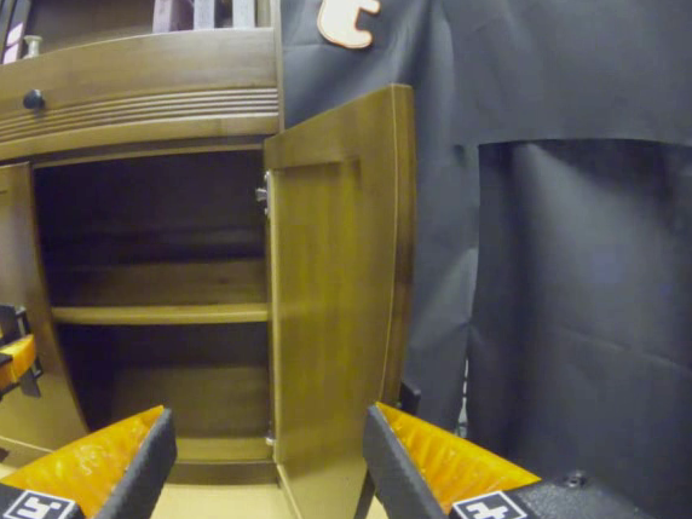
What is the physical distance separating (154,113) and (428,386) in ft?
3.874

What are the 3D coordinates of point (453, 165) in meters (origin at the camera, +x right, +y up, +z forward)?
(0.329, 0.314, 1.094)

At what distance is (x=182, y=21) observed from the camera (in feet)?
1.860

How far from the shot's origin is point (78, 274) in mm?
574

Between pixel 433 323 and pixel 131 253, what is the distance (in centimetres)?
88.8

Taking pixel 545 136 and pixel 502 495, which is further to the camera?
pixel 545 136

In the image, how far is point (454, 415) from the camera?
123.1cm

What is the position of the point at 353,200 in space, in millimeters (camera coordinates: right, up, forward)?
(4, 32, 180)

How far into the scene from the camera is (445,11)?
982 millimetres

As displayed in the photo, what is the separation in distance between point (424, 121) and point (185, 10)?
0.729 metres

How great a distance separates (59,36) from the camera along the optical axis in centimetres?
56.9

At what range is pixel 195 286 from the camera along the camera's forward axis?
0.556 metres

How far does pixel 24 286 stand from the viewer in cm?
35.2

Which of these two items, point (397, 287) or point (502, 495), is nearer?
point (502, 495)

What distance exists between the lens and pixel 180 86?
0.358 meters

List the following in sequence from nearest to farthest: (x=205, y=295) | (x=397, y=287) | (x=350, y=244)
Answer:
1. (x=397, y=287)
2. (x=350, y=244)
3. (x=205, y=295)

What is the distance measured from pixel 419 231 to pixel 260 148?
0.771 meters

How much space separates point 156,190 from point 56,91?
1.315 feet

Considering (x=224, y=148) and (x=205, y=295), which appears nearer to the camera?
(x=224, y=148)

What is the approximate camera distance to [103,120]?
341mm

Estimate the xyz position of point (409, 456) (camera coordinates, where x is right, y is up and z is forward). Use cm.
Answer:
(2.4, -7.2, 11.0)

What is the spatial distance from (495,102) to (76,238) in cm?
107.2

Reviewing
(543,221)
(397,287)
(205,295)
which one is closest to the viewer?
(397,287)
